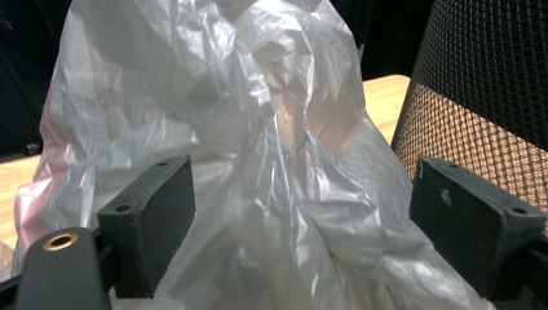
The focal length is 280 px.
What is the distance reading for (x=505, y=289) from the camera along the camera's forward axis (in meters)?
0.065

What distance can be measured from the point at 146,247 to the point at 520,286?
89 millimetres

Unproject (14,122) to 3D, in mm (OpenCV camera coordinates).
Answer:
(-1044, -135, 1121)

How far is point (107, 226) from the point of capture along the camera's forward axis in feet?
0.210

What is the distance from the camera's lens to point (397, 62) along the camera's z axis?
4.771 ft

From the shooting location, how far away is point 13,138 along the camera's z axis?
1153 mm

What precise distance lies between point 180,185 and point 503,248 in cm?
8.8

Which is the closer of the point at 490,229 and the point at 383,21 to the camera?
the point at 490,229

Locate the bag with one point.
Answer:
(272, 168)

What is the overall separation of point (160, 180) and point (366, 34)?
143.8 centimetres

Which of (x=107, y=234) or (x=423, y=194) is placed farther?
(x=423, y=194)

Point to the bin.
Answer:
(490, 91)

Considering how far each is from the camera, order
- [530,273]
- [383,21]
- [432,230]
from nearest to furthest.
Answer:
[530,273]
[432,230]
[383,21]

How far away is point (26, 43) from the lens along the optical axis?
46.29 inches

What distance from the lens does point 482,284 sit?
0.068 metres

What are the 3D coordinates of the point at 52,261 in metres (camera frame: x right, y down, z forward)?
(-0.043, 0.021, 0.054)

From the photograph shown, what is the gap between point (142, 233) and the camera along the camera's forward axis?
6.7 centimetres

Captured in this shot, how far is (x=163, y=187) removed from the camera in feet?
0.257

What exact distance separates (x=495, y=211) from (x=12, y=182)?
501 mm
